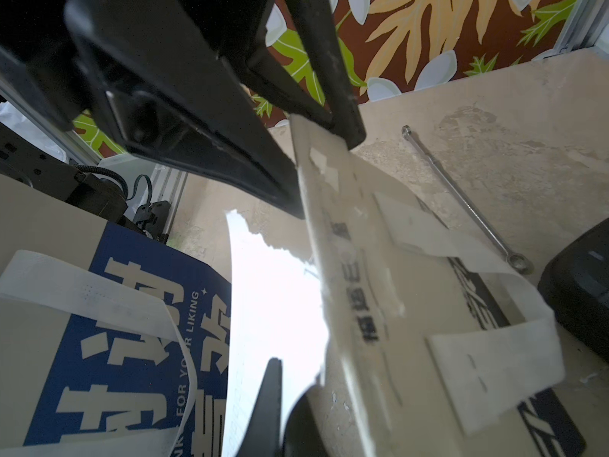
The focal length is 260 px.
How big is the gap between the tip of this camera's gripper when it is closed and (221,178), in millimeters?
73

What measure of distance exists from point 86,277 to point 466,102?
21.27 inches

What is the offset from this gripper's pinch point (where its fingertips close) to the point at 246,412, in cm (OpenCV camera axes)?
(-1.4, 1.7, 0.4)

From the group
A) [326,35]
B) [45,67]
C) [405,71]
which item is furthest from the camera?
[405,71]

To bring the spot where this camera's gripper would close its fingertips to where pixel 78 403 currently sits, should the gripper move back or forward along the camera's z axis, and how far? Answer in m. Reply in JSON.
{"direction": "forward", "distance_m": 0.041}

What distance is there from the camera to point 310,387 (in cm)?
7.3

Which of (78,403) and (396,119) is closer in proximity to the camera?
(78,403)

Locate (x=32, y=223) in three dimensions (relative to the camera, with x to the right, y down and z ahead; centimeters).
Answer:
(-17.1, -0.3, 14.4)

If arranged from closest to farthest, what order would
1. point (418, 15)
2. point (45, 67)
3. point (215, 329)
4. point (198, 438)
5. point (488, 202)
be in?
point (45, 67) → point (198, 438) → point (215, 329) → point (488, 202) → point (418, 15)

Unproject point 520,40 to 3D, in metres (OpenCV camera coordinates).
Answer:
(0.379, -0.312, 0.494)

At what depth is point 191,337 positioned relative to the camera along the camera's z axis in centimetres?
20.9

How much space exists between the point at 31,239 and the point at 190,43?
0.555 feet

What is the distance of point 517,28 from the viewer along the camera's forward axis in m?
0.479

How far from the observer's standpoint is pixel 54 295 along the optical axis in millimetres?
139

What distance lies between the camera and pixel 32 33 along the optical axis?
54mm

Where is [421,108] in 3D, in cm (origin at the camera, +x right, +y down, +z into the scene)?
(19.5, -18.9, 45.5)

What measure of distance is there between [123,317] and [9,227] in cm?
8.2

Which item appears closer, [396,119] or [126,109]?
[126,109]

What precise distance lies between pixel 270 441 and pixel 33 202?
20.0 centimetres

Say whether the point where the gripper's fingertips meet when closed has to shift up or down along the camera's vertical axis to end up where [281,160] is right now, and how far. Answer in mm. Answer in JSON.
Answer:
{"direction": "up", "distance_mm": 71}

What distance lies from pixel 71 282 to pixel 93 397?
0.218 feet

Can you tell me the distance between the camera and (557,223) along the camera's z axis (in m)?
0.311

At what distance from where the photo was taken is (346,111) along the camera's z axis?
0.106 meters

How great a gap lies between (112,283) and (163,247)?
0.184ft

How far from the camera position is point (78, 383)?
0.139 m

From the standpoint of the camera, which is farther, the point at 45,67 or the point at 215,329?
the point at 215,329

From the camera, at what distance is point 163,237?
425mm
